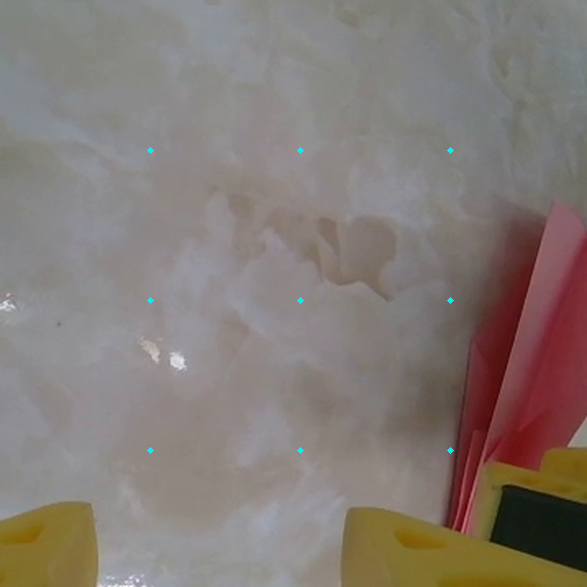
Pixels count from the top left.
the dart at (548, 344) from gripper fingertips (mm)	244
